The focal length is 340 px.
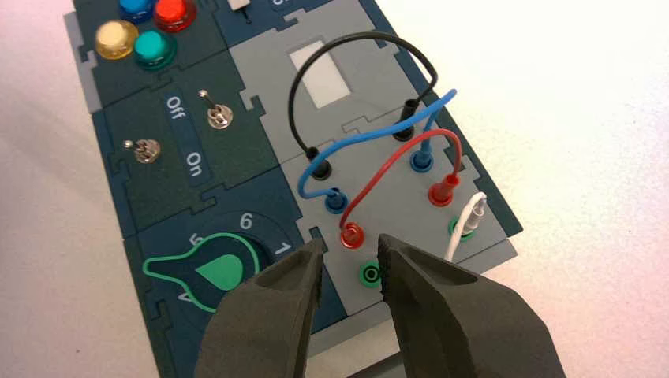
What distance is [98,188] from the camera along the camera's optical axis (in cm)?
31.4

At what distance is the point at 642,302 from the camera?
242 millimetres

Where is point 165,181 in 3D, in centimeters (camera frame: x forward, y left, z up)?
(21.3, 10.6, 0.6)

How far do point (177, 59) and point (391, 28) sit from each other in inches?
6.00

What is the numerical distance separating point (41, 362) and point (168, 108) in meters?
0.245

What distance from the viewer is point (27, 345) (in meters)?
0.283

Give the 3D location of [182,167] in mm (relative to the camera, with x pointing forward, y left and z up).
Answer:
(214, 96, 15)

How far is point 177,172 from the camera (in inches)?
8.42

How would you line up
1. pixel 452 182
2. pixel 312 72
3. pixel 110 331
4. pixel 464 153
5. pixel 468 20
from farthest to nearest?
1. pixel 468 20
2. pixel 110 331
3. pixel 312 72
4. pixel 464 153
5. pixel 452 182

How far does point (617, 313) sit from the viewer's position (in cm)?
24.1

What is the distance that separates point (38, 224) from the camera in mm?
312

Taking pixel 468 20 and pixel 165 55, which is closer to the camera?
pixel 165 55

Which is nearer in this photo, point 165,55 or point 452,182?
point 452,182

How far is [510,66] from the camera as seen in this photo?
0.299m

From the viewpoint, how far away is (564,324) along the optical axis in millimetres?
243

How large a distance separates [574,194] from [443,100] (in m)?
0.216

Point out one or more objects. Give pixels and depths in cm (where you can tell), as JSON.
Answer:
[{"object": "green knob", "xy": [213, 272], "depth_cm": 17.3}, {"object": "blue lead", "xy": [371, 134], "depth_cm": 11.4}, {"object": "black lead", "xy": [356, 35]}, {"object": "white lead", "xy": [471, 214]}, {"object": "red wire", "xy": [352, 234]}, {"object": "empty green socket", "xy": [369, 274], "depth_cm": 18.4}]

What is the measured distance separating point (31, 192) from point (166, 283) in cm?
23.9
